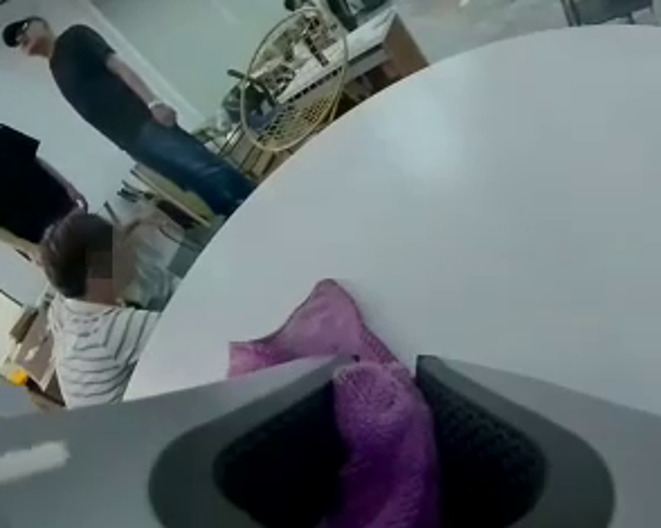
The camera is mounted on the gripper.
### closer one? the spot at pixel 176,246 / the spot at pixel 482,162
The spot at pixel 482,162.

### Between the spot at pixel 219,39 and the spot at pixel 358,43, which is nearer the lens?
The spot at pixel 358,43.

### Between the spot at pixel 154,140 and the spot at pixel 264,387, which is further from where the shot was taken?
The spot at pixel 154,140.

### Guess how far the spot at pixel 459,189 is from the lens. (in metres)
Approximately 0.17m.

### Say how far the spot at pixel 358,43 is from the spot at pixel 219,39. (in metres)
Approximately 3.37m.

